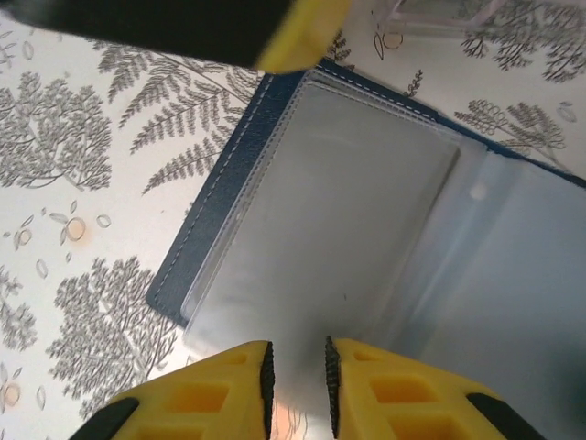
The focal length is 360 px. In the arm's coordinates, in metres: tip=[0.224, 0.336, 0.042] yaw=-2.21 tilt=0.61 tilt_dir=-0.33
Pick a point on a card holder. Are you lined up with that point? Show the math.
Card holder: at (220, 211)
Spot straight below the gripper: (316, 336)
Offset right in the image ≈ -0.034 m
Offset up in the image ≈ 0.044 m
Image right, in the arm's axes = (cos(yaw), sin(yaw)) = (cos(-2.21), sin(-2.21)) = (-0.597, -0.803)
Image up, in the arm's axes = (-sin(yaw), cos(yaw)) = (0.803, -0.597)
Move = offset right * image right + offset up * image up = -0.034 * (-0.597, -0.803) + 0.044 * (0.803, -0.597) = (0.056, 0.001) m
Goal = tip + move = (0.224, 0.336) + (0.056, 0.001) = (0.280, 0.337) m
Distance to move = sqrt(0.056^2 + 0.001^2) = 0.056 m
Lined up (within 0.02 m)? 0.056 >= 0.02, so no
